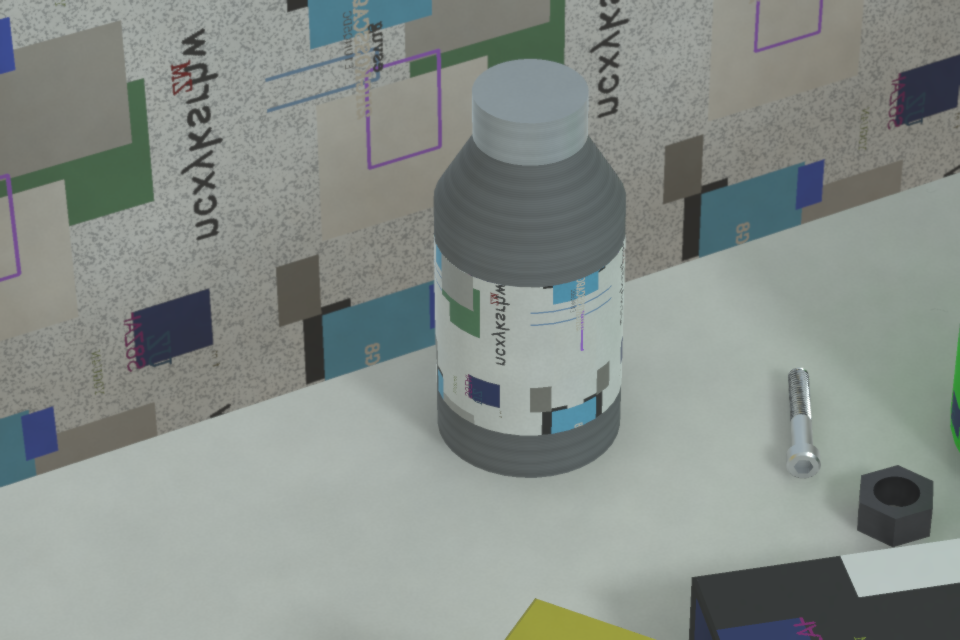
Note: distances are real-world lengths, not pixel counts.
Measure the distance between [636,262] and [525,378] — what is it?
1.737 feet

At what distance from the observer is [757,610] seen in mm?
779

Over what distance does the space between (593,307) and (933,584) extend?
0.12m

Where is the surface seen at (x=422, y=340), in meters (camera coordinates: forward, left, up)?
(1.329, 0.024, -0.009)

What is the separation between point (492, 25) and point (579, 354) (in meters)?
0.43

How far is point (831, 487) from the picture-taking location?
85.7cm

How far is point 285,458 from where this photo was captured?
2.848 ft

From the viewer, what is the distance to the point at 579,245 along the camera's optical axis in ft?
2.68

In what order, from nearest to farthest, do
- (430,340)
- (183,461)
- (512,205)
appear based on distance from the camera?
(512,205), (183,461), (430,340)

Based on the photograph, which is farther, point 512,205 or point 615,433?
point 615,433

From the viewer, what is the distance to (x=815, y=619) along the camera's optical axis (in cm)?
77.6

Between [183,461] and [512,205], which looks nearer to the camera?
[512,205]

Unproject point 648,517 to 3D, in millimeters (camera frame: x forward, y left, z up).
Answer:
(848, -45, -53)

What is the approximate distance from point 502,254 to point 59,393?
46.9 cm

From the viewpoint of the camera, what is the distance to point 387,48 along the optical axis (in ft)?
4.05

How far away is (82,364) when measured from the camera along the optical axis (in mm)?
1248

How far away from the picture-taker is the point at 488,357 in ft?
2.75
